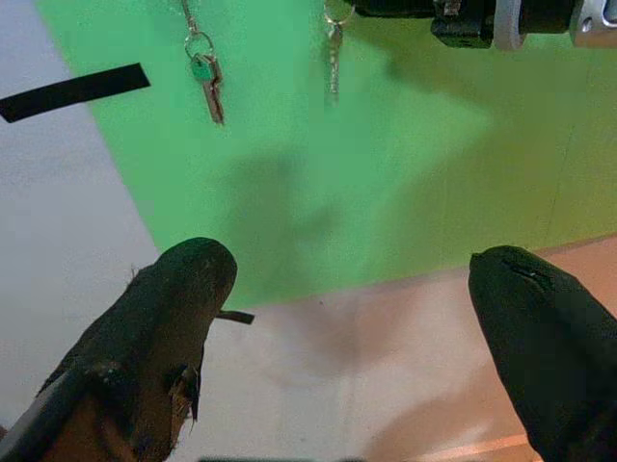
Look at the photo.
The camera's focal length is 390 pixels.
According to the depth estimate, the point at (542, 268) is 80 millimetres from the camera.
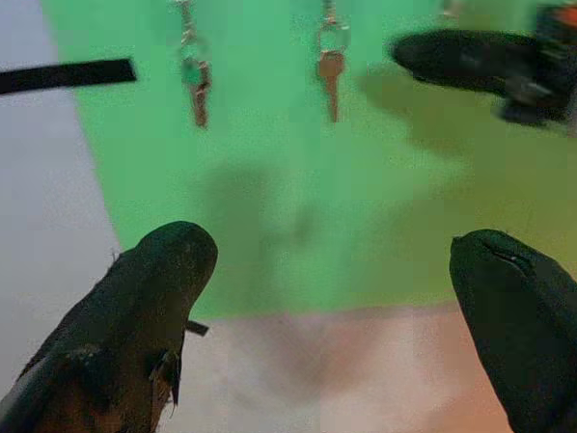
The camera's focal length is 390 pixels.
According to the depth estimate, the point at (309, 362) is 481 millimetres from the camera.
